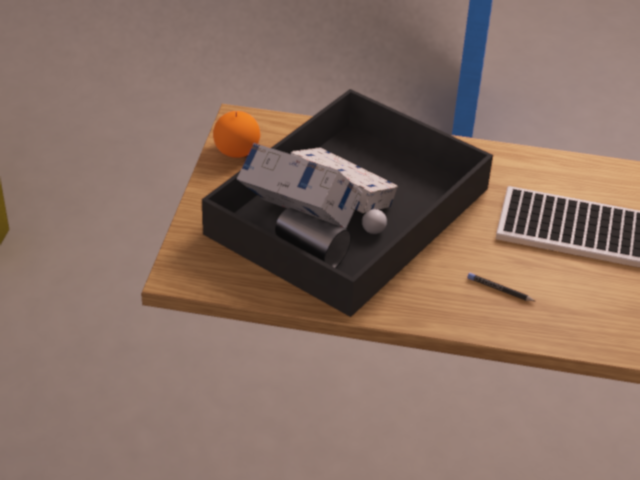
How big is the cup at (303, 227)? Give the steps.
Physical size ≈ 12.1 cm
Edge pixels: (280, 215), (347, 251)
Apparent size = √((347 − 280)² + (251 − 215)²) = 76 px
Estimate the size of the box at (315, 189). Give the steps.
Physical size ≈ 19.0 cm
Edge pixels: (243, 165), (356, 204)
Apparent size = √((356 − 243)² + (204 − 165)²) = 120 px
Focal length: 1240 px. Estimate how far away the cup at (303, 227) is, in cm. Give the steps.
Depth = focal length × physical size ÷ apparent size = 1240 × 12.1 ÷ 76 = 197.4 cm
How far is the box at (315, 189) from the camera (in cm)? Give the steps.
Depth = focal length × physical size ÷ apparent size = 1240 × 19.0 ÷ 120 = 196.3 cm
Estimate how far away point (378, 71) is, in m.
3.801
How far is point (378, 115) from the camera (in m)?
2.194
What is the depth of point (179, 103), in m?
3.641
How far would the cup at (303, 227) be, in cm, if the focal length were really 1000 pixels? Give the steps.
Depth = focal length × physical size ÷ apparent size = 1000 × 12.1 ÷ 76 = 159.2 cm
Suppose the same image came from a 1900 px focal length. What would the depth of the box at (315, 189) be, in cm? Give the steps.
Depth = focal length × physical size ÷ apparent size = 1900 × 19.0 ÷ 120 = 300.8 cm
